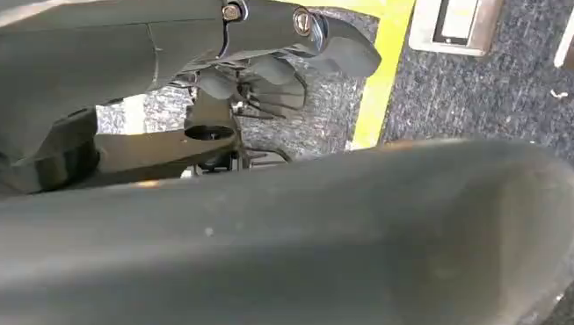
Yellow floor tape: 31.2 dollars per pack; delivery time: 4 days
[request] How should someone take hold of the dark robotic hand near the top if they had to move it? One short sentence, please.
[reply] Support it by its solid outer casing and avoid pulling on the thin exposed parts underneath.
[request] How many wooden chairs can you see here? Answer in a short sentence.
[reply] There are no wooden chairs in view.
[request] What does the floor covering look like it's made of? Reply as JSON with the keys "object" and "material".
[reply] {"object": "floor covering", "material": "carpet fabric"}
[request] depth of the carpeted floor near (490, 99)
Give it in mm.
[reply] The carpeted floor near (490, 99) sits about 549 mm away.
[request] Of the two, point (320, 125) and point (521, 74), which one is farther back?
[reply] That's point (320, 125).
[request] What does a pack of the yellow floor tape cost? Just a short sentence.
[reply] A pack of the yellow floor tape costs 31.2 dollars.
